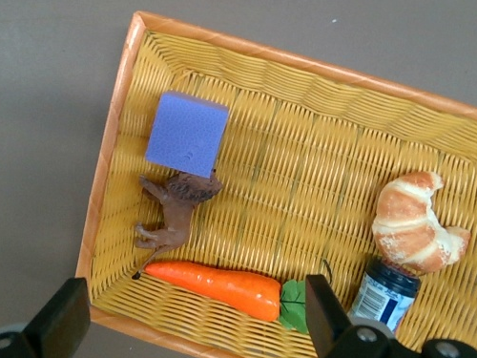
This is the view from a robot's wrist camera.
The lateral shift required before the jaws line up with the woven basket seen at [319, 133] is 11.1 cm right.
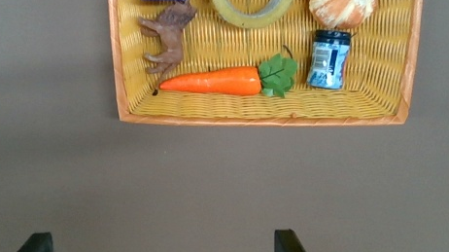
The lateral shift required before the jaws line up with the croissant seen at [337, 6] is 20.5 cm right.
